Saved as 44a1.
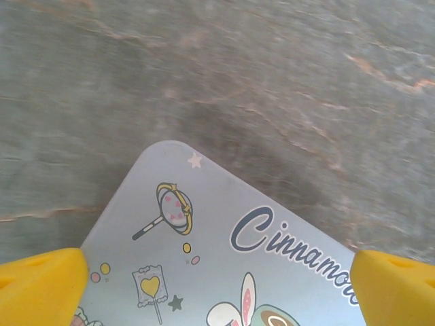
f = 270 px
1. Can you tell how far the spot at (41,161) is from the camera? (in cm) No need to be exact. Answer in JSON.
{"estimate_cm": 16}
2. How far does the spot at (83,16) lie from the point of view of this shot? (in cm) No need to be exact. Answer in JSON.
{"estimate_cm": 17}
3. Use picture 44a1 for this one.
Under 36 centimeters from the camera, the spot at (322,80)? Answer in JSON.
{"estimate": true}
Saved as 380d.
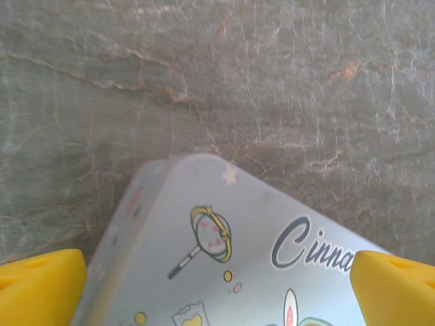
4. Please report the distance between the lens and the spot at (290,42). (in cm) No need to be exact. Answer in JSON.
{"estimate_cm": 20}
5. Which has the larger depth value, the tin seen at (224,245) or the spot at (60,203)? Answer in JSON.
{"estimate": "spot at (60,203)"}
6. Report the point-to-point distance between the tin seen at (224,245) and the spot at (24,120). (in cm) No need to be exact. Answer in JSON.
{"estimate_cm": 12}
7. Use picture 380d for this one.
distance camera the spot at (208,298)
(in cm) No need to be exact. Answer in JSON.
{"estimate_cm": 9}
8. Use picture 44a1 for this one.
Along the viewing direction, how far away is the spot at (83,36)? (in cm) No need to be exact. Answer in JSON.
{"estimate_cm": 17}
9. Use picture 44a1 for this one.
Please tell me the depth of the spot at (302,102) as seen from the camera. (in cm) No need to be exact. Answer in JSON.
{"estimate_cm": 22}
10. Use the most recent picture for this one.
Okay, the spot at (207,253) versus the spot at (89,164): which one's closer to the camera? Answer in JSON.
{"estimate": "spot at (207,253)"}
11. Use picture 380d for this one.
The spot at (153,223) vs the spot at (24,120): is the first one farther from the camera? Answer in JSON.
{"estimate": false}
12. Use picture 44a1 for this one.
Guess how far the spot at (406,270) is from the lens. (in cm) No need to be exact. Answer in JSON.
{"estimate_cm": 7}
